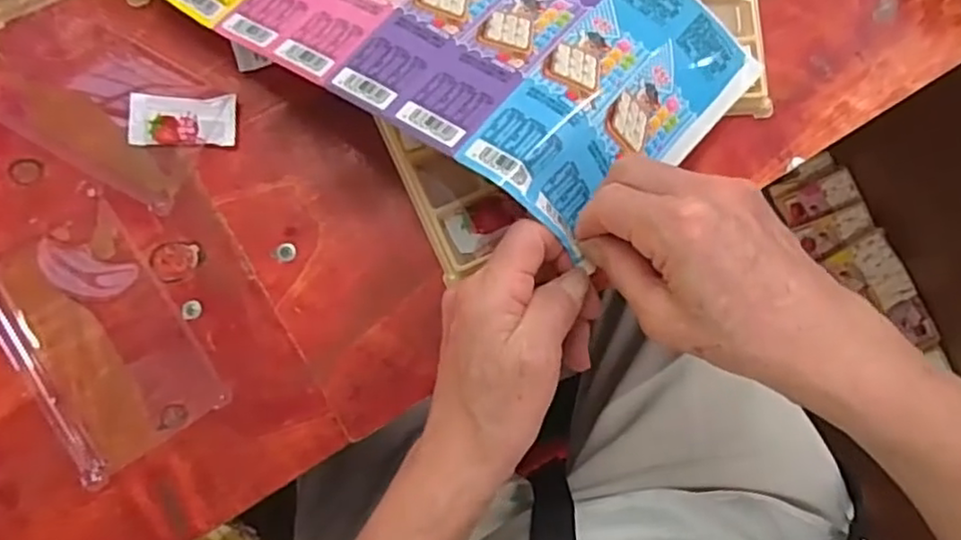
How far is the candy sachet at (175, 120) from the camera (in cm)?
38.0
